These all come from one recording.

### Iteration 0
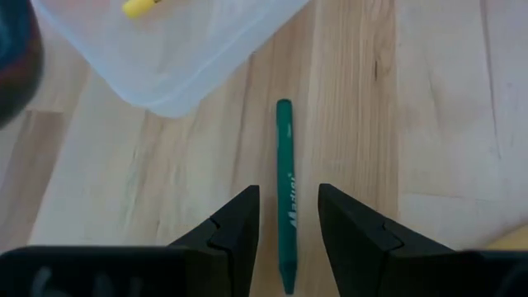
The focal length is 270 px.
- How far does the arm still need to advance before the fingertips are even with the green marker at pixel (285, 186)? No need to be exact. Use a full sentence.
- To be level with the green marker at pixel (285, 186), the gripper must still advance 15 mm.

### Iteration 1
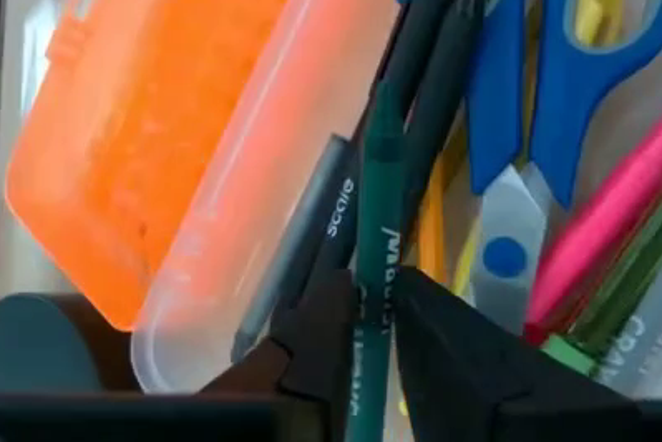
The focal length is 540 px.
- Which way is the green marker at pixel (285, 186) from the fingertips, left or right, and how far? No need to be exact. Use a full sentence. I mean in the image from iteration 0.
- The lateral shift required before the jaws line up with the green marker at pixel (285, 186) is 1 mm left.
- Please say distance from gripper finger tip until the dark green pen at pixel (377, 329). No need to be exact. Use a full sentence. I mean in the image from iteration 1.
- Distance from the claw tips to the dark green pen at pixel (377, 329) is estimated at 11 mm.
